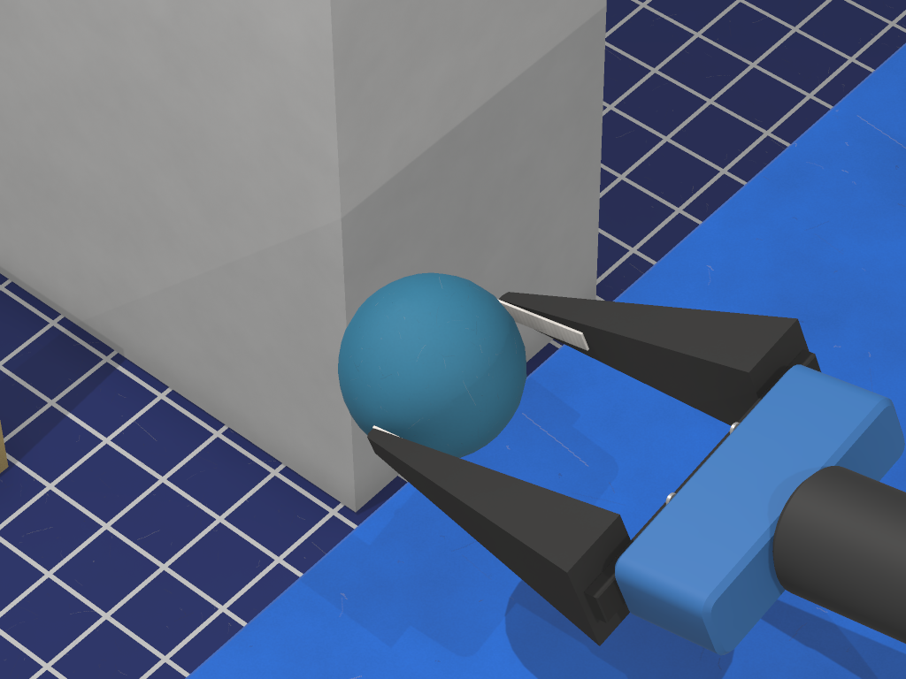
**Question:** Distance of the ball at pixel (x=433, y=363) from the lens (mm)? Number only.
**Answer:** 1075

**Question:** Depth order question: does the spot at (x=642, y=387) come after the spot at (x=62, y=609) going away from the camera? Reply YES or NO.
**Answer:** NO

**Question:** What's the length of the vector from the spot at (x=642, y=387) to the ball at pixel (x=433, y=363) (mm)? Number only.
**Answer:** 199

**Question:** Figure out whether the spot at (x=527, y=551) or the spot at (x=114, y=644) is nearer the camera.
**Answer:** spot at (x=527, y=551)

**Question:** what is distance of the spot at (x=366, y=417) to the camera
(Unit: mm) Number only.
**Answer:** 1091

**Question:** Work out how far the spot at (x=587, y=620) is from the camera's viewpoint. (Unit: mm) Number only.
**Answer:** 1006

